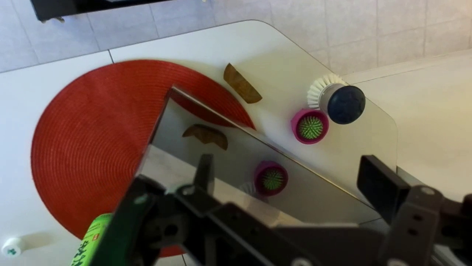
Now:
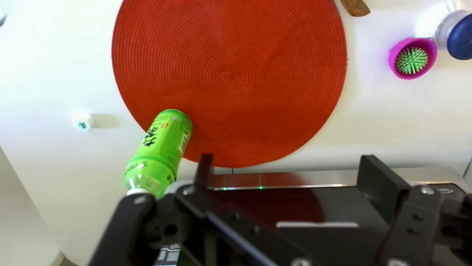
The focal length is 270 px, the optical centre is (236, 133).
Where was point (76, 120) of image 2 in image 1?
[4, 248]
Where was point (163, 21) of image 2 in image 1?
[79, 137]
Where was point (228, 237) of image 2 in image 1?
on the gripper
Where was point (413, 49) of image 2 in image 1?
[309, 118]
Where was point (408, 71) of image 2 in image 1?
[311, 137]
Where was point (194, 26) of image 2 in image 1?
[110, 136]
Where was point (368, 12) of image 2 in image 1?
[260, 98]
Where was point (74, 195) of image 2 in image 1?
out of view
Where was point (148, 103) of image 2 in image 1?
[79, 213]
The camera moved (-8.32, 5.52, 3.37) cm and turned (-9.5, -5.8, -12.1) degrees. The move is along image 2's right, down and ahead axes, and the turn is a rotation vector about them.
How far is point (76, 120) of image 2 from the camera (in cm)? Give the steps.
Match in image 1: (4, 248)
Lens distortion: small
Without the rotation = (4, 248) rotated by (9.5, 5.8, 12.1) degrees = (43, 150)
Parallax in x = 43 - 76 = -33 px
Pixels from centre = 43 - 236 = -193 px
Depth = (focal length * move right - pixels from centre * move ahead) / parallax = (270 * (-8.32) - (-193) * 3.37) / (-33) = (-2246.4 - (-650.41)) / (-33) = -1595.99 / (-33) = 48.4 cm
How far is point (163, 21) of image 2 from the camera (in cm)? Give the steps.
Match in image 1: (79, 137)
Lens distortion: small
Without the rotation = (79, 137) rotated by (9.5, 5.8, 12.1) degrees = (118, 64)
Parallax in x = 118 - 163 = -45 px
Pixels from centre = 118 - 236 = -118 px
Depth = (focal length * move right - pixels from centre * move ahead) / parallax = (270 * (-8.32) - (-118) * 3.37) / (-45) = (-2246.4 - (-397.66)) / (-45) = -1848.74 / (-45) = 41.1 cm
